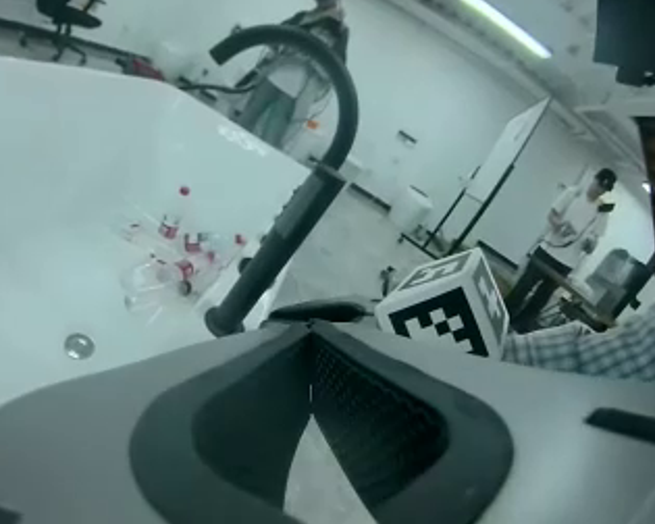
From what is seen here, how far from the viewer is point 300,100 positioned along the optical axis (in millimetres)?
1812

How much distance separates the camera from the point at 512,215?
450.2 centimetres

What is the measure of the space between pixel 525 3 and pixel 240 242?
338.0cm

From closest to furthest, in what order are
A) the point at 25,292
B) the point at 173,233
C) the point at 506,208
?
the point at 25,292 < the point at 173,233 < the point at 506,208

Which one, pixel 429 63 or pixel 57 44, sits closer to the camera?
pixel 57 44

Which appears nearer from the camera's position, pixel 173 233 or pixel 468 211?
pixel 173 233

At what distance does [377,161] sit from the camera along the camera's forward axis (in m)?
4.32

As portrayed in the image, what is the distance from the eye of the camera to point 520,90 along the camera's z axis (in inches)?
146.07

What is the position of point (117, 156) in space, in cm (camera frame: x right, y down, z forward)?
(-72.0, -32.2, 89.8)

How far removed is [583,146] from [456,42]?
2.59 metres

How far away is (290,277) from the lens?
5.524 feet

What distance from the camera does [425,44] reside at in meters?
3.52

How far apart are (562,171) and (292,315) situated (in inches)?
214.70

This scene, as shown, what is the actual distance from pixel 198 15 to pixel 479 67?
13.883 ft

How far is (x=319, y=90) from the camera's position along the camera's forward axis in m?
1.79

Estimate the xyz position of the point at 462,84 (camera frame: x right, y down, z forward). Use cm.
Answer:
(195.8, -235.2, 374.4)

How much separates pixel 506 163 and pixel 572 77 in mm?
2402

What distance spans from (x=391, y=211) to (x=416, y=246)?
1.01 metres

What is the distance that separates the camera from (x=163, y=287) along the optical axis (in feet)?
2.98

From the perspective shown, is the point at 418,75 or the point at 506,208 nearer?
the point at 418,75

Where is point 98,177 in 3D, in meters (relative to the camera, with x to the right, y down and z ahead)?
(-0.747, -0.234, 0.853)

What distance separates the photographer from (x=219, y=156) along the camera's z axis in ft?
3.56

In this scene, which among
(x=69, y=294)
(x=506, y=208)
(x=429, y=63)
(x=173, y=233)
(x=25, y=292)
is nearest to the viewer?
(x=25, y=292)
